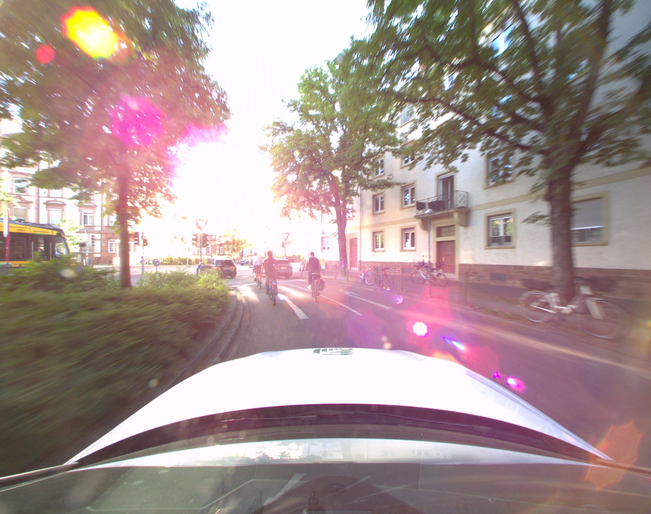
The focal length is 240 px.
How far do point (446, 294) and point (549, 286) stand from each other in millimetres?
4130

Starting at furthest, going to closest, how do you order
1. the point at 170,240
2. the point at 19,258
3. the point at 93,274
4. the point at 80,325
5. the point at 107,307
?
the point at 170,240, the point at 19,258, the point at 93,274, the point at 107,307, the point at 80,325

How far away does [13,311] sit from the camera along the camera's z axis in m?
3.27

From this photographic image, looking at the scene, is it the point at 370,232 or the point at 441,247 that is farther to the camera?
the point at 370,232

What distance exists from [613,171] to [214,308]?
40.7ft

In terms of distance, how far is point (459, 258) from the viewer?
13785mm

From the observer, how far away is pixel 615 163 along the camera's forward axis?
16.2 feet

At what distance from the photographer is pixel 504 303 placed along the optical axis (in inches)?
296

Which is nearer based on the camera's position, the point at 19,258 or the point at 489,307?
the point at 489,307

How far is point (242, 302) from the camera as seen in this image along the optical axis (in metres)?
7.91

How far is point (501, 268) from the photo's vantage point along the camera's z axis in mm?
11584

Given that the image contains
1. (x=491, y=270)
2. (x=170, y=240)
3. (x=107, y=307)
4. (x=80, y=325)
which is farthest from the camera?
(x=170, y=240)

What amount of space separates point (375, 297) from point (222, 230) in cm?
4536

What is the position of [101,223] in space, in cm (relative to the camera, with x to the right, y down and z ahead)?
(-3200, -448, 3407)

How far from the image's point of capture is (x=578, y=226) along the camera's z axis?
354 inches

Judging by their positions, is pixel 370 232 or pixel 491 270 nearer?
pixel 491 270

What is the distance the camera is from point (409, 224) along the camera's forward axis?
56.3ft

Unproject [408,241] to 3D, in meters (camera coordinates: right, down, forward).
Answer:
(5.81, -1.01, 18.07)

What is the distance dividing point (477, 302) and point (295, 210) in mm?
16807

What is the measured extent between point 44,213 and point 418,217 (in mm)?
46883

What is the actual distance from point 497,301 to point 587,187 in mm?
5491

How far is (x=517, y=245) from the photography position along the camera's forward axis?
1095cm

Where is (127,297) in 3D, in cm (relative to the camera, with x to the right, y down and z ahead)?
(-355, 73, 427)
